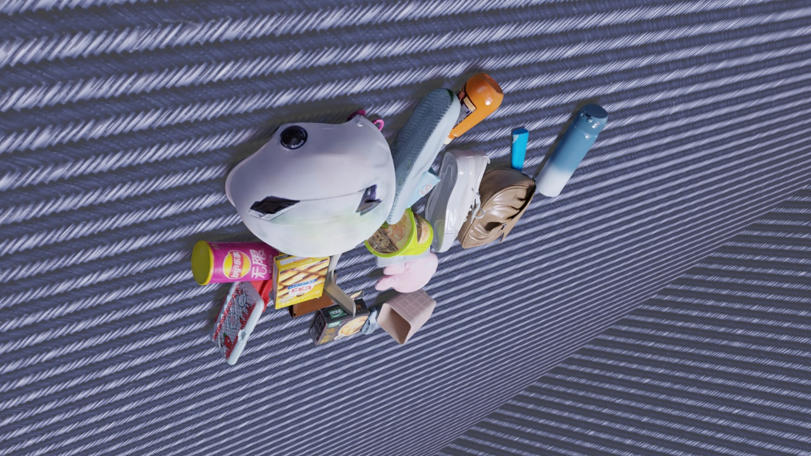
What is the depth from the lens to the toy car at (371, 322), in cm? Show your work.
Edge pixels: (380, 306), (367, 334)
Physical span across the line of sight ~ 7.5 cm
Apparent span = sqrt((380 - 367)**2 + (334 - 306)**2) = 31 px
Focal length ~ 580 px
Depth = focal length * physical span / apparent span = 580 * 7.5 / 31 = 140.3 cm
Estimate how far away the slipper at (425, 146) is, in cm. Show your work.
Edge pixels: (450, 89), (385, 222)
Physical span across the line of sight ~ 24.5 cm
Apparent span = sqrt((450 - 385)**2 + (222 - 89)**2) = 148 px
Depth = focal length * physical span / apparent span = 580 * 24.5 / 148 = 96.0 cm
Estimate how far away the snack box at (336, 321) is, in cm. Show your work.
Edge pixels: (310, 333), (368, 310)
Physical span across the line of sight ~ 14.5 cm
Apparent span = sqrt((368 - 310)**2 + (333 - 310)**2) = 62 px
Depth = focal length * physical span / apparent span = 580 * 14.5 / 62 = 135.6 cm
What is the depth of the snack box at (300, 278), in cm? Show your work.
Edge pixels: (272, 280), (325, 280)
Physical span across the line of sight ~ 9.0 cm
Apparent span = 325 - 272 = 53 px
Depth = focal length * physical span / apparent span = 580 * 9.0 / 53 = 98.5 cm
